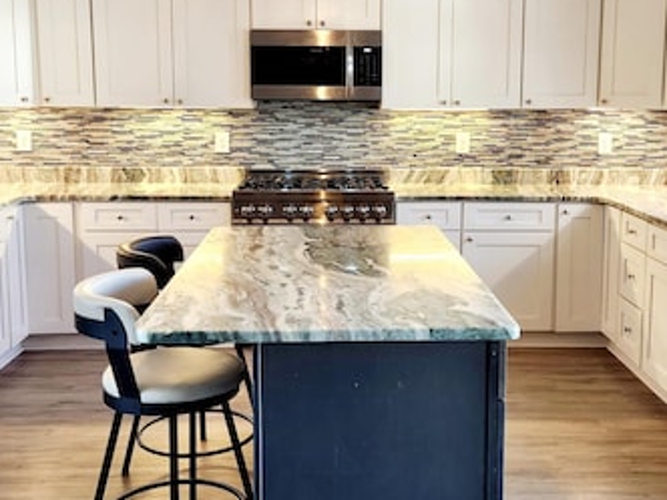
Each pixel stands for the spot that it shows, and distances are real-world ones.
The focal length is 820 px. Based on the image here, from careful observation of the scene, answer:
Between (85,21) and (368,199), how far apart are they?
6.32 feet

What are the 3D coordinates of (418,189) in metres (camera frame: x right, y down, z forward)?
(0.51, -0.36, 4.91)

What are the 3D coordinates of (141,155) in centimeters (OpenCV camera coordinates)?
(-118, -59, 513)

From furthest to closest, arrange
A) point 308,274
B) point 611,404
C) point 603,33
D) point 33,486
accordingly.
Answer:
point 603,33 → point 611,404 → point 33,486 → point 308,274

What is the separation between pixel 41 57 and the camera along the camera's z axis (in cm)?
476

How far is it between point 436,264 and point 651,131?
2951 millimetres

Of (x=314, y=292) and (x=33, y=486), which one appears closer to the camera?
(x=314, y=292)

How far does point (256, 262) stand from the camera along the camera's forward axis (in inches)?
107

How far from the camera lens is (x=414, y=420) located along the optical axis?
208 cm

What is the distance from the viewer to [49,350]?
4844 mm

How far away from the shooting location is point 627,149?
5036 millimetres

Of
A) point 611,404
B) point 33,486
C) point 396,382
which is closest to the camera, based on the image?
point 396,382

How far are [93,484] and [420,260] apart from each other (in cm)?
153

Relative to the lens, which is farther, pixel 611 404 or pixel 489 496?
pixel 611 404

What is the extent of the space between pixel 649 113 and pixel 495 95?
39.8 inches

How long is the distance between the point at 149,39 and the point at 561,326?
2.89m

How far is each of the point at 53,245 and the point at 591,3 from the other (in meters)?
3.36

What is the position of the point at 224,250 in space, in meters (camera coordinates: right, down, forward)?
(-0.38, 0.00, 2.92)

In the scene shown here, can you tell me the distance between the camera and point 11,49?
4628 millimetres

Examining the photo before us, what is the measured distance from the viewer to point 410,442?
2092 millimetres

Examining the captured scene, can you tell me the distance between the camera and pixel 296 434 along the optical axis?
2084mm

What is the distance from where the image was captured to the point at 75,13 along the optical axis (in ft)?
15.5

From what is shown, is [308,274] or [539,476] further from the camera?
[539,476]
